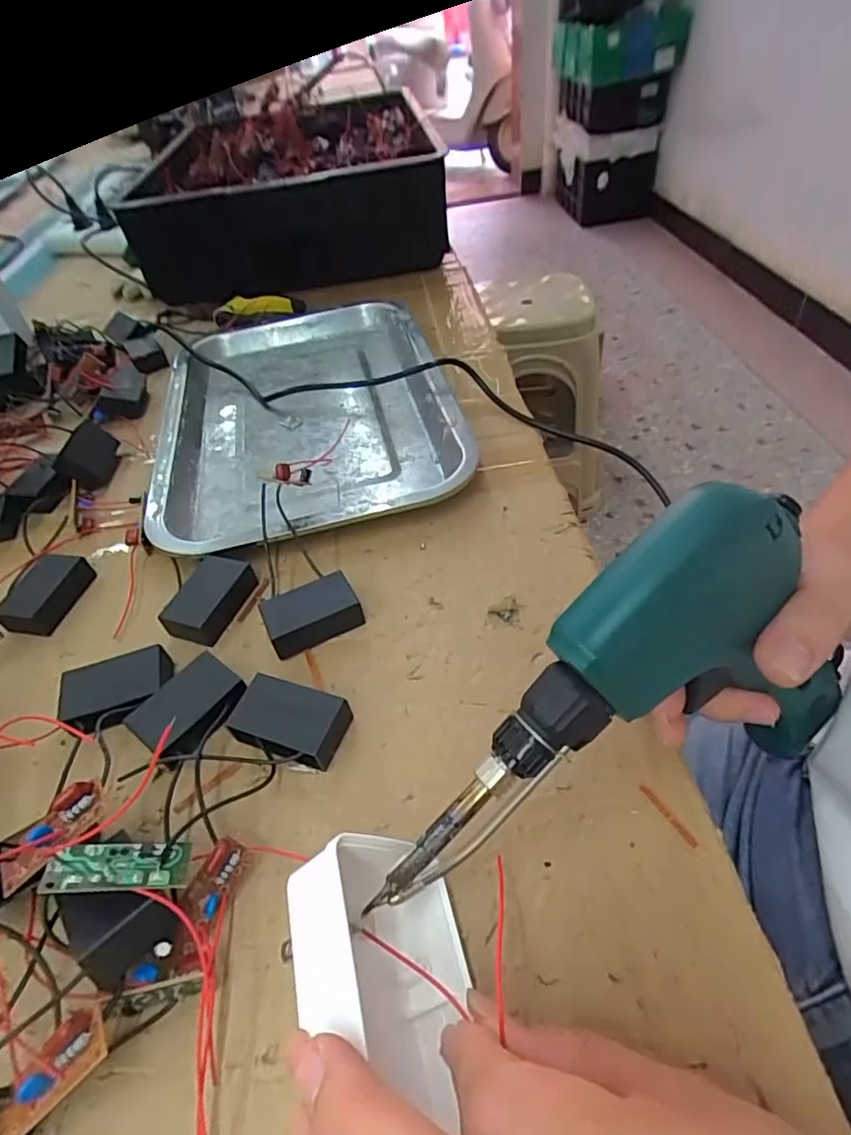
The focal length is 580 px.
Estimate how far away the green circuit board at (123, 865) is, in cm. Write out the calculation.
Edge pixels: (44, 869), (188, 864)
Physical size ≈ 4.9 cm
Size in pixels = √((188 − 44)² + (869 − 864)²) = 144 px
Depth = focal length × physical size / size in pixels = 580 × 4.9 / 144 = 19.7 cm
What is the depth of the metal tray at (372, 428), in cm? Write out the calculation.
Edge pixels: (142, 516), (477, 442)
Physical size ≈ 25.9 cm
Size in pixels = √((477 − 142)² + (516 − 442)²) = 343 px
Depth = focal length × physical size / size in pixels = 580 × 25.9 / 343 = 43.8 cm
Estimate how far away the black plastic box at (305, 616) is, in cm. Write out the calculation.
Edge pixels: (267, 634), (357, 596)
Physical size ≈ 5.1 cm
Size in pixels = √((357 − 267)² + (634 − 596)²) = 98 px
Depth = focal length × physical size / size in pixels = 580 × 5.1 / 98 = 30.2 cm
